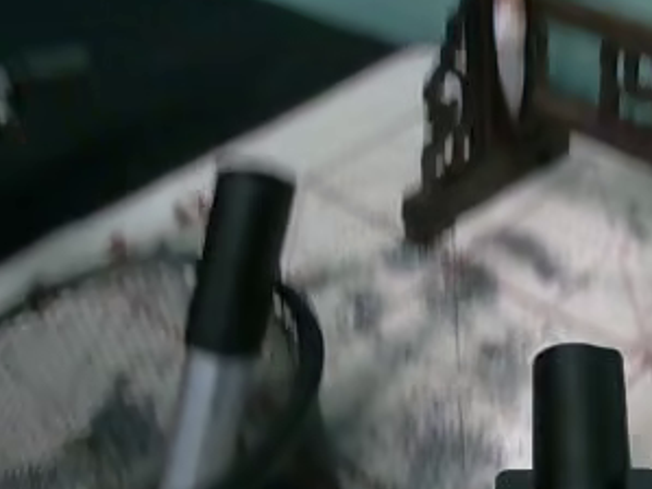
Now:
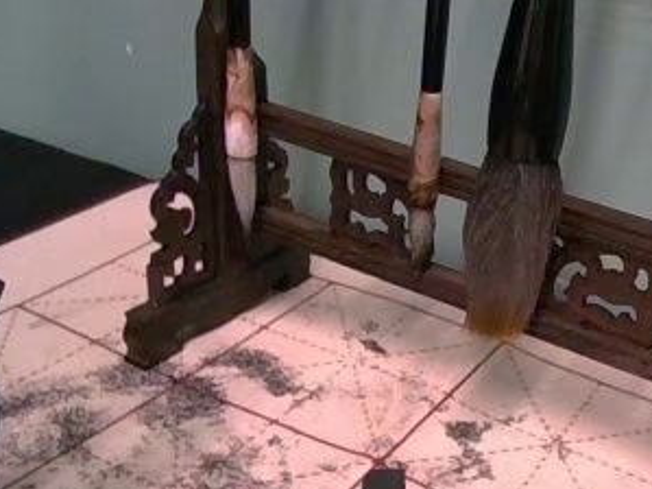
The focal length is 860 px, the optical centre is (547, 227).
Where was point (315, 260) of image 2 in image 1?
[575, 135]
